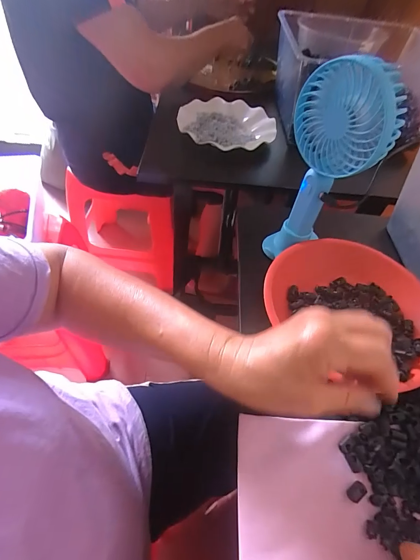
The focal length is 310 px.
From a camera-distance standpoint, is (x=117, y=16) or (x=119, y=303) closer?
(x=119, y=303)

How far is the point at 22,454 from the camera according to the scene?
0.677ft

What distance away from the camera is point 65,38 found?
1.928ft

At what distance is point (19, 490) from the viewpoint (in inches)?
7.80

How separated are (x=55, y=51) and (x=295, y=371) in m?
0.752

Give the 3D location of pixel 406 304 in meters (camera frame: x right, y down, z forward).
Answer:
(0.235, 0.029, 0.375)

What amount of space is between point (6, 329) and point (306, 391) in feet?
0.826

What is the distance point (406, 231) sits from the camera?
416 millimetres

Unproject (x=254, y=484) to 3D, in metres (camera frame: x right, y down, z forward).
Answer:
(0.037, 0.167, 0.257)

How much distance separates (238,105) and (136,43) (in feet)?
0.722

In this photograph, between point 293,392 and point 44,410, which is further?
point 44,410

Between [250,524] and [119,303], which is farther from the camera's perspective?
[119,303]

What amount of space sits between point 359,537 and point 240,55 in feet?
3.069

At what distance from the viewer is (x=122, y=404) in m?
0.449

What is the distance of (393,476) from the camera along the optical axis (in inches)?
10.28

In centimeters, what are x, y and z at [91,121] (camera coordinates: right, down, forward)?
(-27.3, -36.6, 72.2)

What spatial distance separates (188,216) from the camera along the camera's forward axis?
3.350 ft

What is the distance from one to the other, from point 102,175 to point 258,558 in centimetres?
87.3

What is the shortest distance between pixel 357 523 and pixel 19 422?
0.266 metres

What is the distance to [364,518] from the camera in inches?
9.81

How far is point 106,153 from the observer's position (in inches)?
31.11

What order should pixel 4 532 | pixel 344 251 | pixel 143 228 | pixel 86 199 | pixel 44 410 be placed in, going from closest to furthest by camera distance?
pixel 4 532 < pixel 44 410 < pixel 344 251 < pixel 86 199 < pixel 143 228

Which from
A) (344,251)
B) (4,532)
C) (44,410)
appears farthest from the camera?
(344,251)
